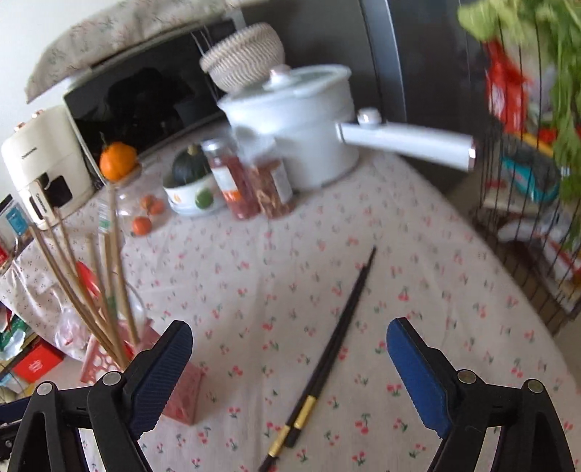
Which one is closer to the lens, the white pot near (x=301, y=138) or the spot at pixel (x=313, y=86), in this image?
Answer:
Of the white pot near (x=301, y=138) and the spot at pixel (x=313, y=86), the one in front from the camera's view is the spot at pixel (x=313, y=86).
Which one is closer to the lens, the long handle near (x=407, y=143) or the holder near (x=182, y=392), in this image?
Answer:
Of the long handle near (x=407, y=143) and the holder near (x=182, y=392), the one in front from the camera's view is the holder.
Which one is closer to the lens, the black chopsticks near (x=338, y=327) or the spot at pixel (x=241, y=146), in this image?
Answer:
Of the black chopsticks near (x=338, y=327) and the spot at pixel (x=241, y=146), the one in front from the camera's view is the black chopsticks near (x=338, y=327).
Which one is closer to the lens, the spot at pixel (x=102, y=66) or the spot at pixel (x=495, y=259), in this image?
Answer:
Of the spot at pixel (x=102, y=66) and the spot at pixel (x=495, y=259), the one in front from the camera's view is the spot at pixel (x=495, y=259).
Which one is closer to the lens, the spot at pixel (x=371, y=333) or the spot at pixel (x=475, y=392), in this image?
Answer:
Of the spot at pixel (x=371, y=333) and the spot at pixel (x=475, y=392), the one in front from the camera's view is the spot at pixel (x=475, y=392).
From where this photo was taken, how far away is the spot at pixel (x=187, y=370)? I need it in inches.
Answer:
The spot at pixel (x=187, y=370) has a depth from the camera of 9.4 inches.
